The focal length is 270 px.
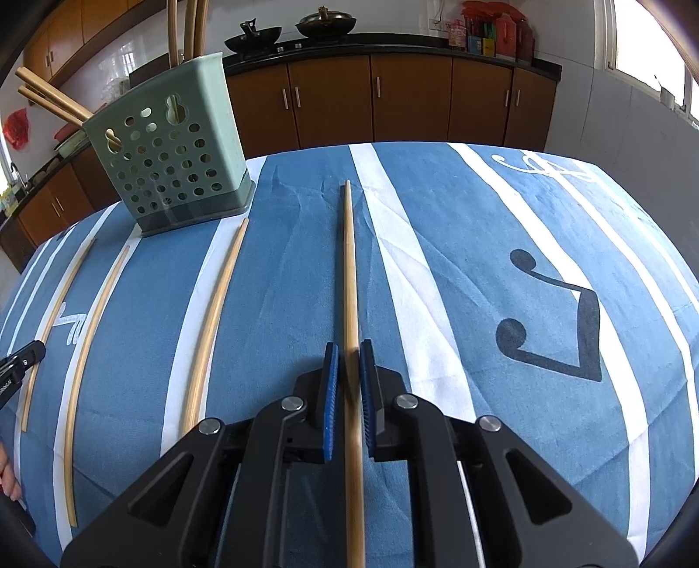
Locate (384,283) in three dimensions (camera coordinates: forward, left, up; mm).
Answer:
(161, -21, 0)

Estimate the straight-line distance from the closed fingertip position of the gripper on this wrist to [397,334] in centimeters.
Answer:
2.8

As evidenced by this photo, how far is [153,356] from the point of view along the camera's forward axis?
0.440 ft

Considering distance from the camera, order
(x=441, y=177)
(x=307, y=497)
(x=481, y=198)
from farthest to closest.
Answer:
(x=441, y=177) > (x=481, y=198) > (x=307, y=497)

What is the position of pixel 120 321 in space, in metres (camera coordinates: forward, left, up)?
(0.152, 0.178, -0.029)

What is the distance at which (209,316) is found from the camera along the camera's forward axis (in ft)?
0.49

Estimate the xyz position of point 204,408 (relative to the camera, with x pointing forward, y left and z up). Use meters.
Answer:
(0.114, 0.075, -0.064)

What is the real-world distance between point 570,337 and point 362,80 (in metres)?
1.32

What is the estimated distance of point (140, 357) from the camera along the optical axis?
0.13 m

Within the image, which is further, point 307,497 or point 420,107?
point 420,107

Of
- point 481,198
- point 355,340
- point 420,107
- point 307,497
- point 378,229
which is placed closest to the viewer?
point 307,497

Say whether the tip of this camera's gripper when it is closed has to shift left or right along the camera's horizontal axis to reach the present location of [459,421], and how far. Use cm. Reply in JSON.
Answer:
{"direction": "right", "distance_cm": 3.4}

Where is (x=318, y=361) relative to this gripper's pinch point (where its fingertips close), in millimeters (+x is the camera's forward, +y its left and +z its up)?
(2, 17, -2)

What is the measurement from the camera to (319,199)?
0.23 metres

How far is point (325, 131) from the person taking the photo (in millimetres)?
1197

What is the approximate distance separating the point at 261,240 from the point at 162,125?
129mm

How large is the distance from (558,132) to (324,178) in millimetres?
1770

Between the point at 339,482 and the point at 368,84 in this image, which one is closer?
the point at 339,482

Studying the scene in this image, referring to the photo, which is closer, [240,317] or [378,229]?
[240,317]

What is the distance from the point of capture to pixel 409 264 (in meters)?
0.17

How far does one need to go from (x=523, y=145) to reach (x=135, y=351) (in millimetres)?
1908

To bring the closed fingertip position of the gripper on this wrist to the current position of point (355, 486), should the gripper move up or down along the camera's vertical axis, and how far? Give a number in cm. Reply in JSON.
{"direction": "down", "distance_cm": 4.7}

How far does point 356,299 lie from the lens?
0.15m

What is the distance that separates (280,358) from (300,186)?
0.567 ft

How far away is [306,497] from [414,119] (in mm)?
1482

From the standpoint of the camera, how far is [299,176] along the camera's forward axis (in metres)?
0.26

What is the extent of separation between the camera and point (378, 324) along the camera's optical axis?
143mm
